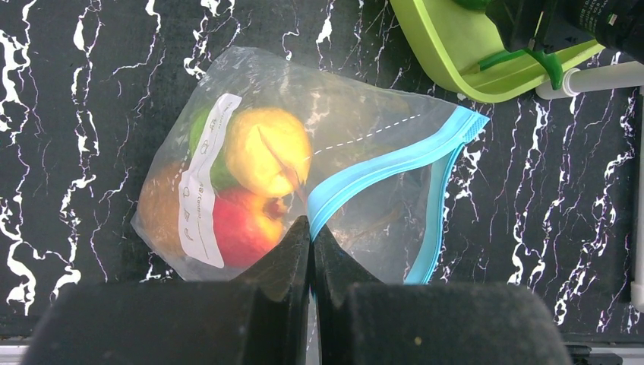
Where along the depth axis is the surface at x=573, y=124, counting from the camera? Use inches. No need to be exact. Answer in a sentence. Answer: Measured from the camera, the surface at x=573, y=124 is 18 inches away.
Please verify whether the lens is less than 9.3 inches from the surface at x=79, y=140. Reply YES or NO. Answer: NO.
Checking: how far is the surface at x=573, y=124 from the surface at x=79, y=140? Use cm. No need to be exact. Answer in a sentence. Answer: In the real scene, the surface at x=573, y=124 and the surface at x=79, y=140 are separated by 62 centimeters, point to point.
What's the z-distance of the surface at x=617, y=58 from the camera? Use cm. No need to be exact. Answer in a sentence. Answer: In this image, the depth of the surface at x=617, y=58 is roughly 47 centimeters.
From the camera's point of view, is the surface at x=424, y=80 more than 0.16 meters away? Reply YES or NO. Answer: YES.
